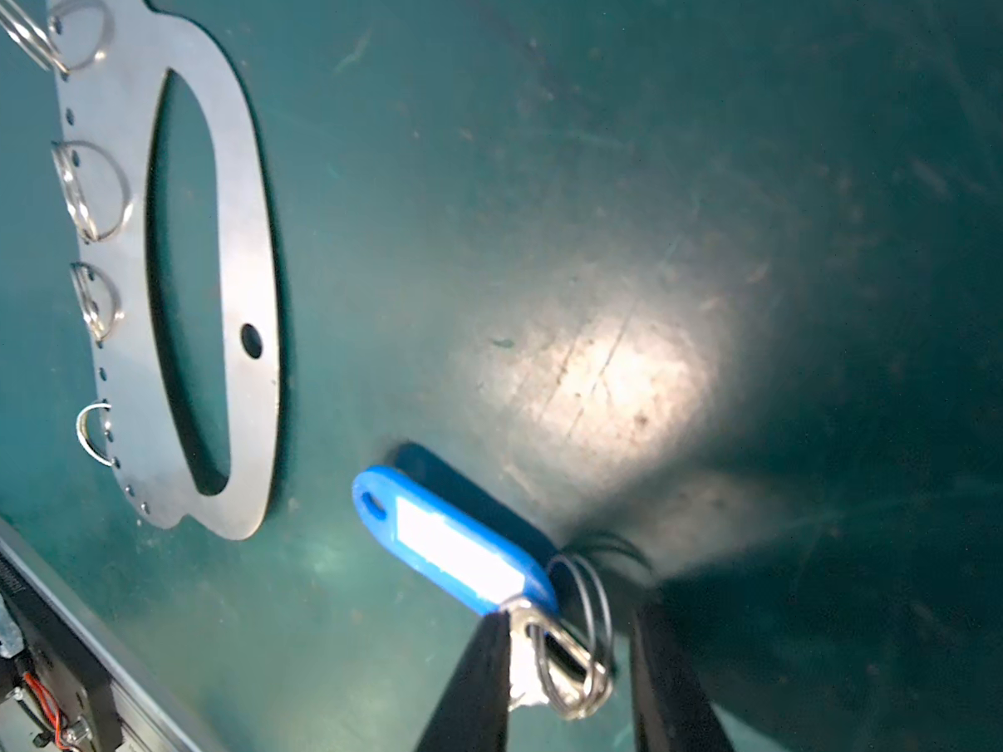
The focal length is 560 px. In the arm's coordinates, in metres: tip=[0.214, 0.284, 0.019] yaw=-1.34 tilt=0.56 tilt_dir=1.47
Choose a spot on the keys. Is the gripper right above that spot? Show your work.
Keys: pixel (452, 543)
Where the gripper would land: (578, 605)
Gap right in the picture ≈ -0.027 m
Gap up in the picture ≈ 0.005 m
Picture right, in the arm's axes = (cos(yaw), sin(yaw)) = (cos(-1.34), sin(-1.34)) = (0.229, -0.973)
Picture up, in the arm's axes = (-sin(yaw), cos(yaw)) = (0.973, 0.229)
Move = gap right × picture right + gap up × picture up = -0.027 × (0.229, -0.973) + 0.005 × (0.973, 0.229) = (-0.001, 0.027) m
Target = tip + move = (0.214, 0.284) + (-0.001, 0.027) = (0.213, 0.311) m
Distance to move = √((-0.001)² + 0.027²) = 0.027 m
Lined up (within 0.02 m)? 0.027 ≥ 0.02, so no
